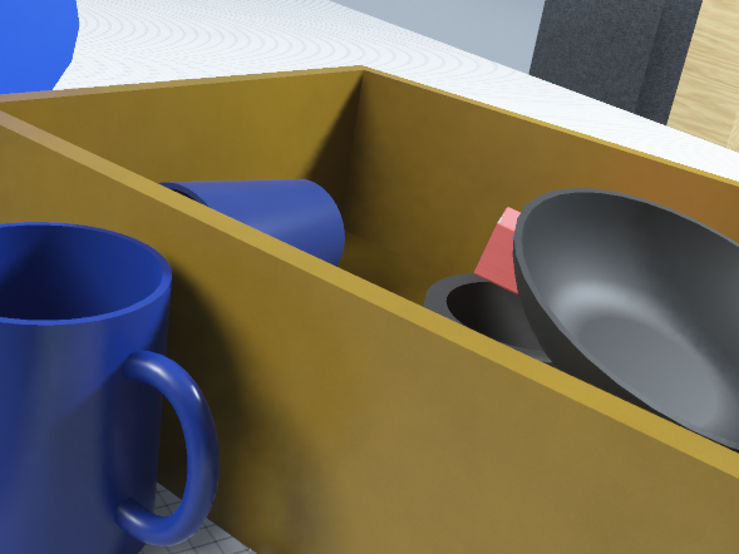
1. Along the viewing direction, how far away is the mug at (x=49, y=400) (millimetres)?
278 millimeters
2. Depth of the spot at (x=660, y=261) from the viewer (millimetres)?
395 millimeters
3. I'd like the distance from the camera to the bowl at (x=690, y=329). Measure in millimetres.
385 millimeters
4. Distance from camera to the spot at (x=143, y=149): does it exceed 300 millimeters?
yep
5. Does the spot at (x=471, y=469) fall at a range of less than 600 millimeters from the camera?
yep
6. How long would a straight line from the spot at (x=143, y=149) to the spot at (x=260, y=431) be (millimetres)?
222 millimeters
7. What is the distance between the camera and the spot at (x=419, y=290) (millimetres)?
584 millimeters
